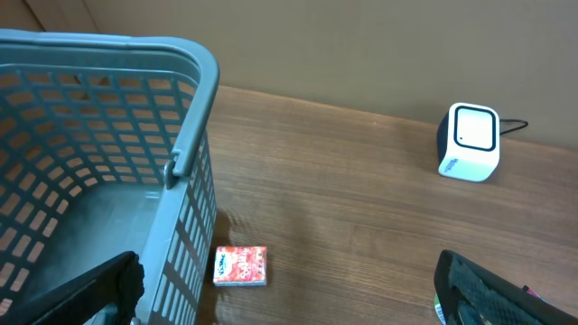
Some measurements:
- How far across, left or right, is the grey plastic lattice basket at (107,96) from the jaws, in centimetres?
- Left: 22.4 centimetres
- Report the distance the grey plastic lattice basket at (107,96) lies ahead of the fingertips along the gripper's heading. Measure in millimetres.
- Approximately 285 millimetres
